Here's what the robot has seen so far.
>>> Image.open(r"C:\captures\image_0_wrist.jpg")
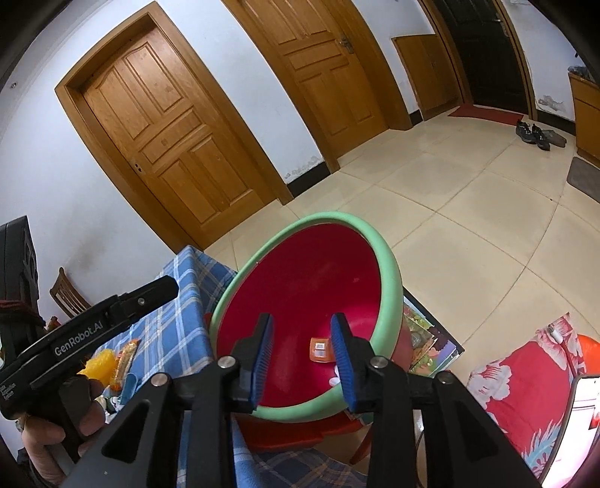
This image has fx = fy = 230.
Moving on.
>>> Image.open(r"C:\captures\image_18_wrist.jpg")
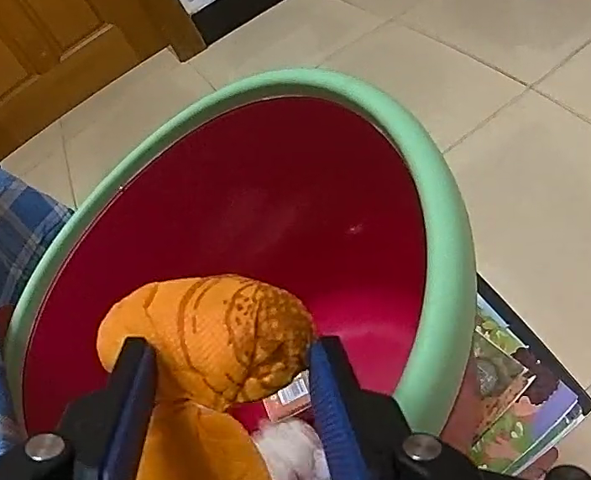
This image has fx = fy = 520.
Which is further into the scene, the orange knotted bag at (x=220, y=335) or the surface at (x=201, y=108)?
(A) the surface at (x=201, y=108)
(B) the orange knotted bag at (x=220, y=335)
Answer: A
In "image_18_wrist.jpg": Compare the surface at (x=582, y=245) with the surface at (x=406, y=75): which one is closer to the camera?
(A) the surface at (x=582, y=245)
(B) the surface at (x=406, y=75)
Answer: A
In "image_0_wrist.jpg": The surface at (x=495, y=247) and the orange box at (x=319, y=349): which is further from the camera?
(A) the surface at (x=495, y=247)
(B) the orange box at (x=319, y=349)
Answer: A
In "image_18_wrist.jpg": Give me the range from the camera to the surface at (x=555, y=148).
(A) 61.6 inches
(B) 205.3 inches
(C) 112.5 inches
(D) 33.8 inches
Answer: D
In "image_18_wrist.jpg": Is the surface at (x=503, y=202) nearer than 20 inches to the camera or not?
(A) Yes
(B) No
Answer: B
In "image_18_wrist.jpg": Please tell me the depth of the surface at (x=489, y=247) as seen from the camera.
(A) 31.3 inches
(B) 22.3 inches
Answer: A
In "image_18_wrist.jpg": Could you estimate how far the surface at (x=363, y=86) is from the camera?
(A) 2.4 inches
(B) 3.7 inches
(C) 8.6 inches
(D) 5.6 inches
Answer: C
